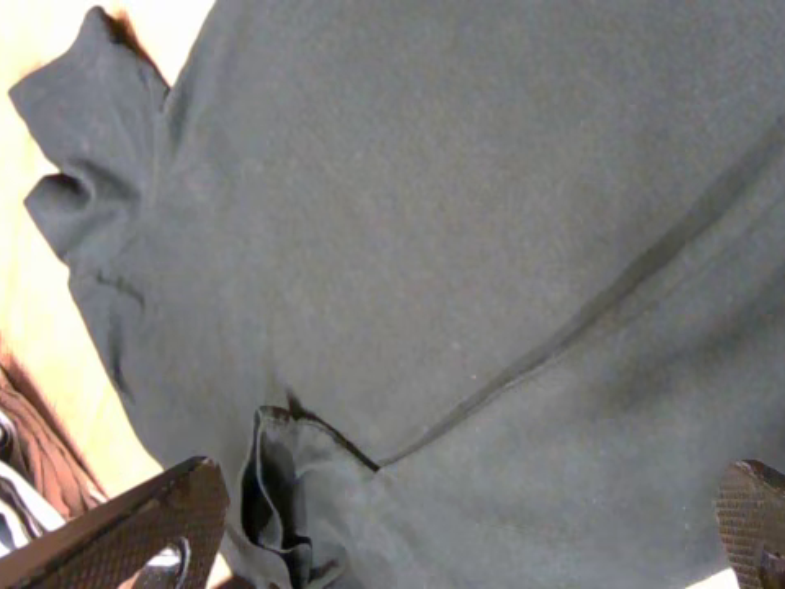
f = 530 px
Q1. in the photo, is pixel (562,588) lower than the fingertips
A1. yes

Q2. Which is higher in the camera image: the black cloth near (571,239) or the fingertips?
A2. the black cloth near (571,239)

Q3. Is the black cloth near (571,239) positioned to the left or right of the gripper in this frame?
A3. right

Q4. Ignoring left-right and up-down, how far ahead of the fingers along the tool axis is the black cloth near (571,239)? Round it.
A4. 13 centimetres

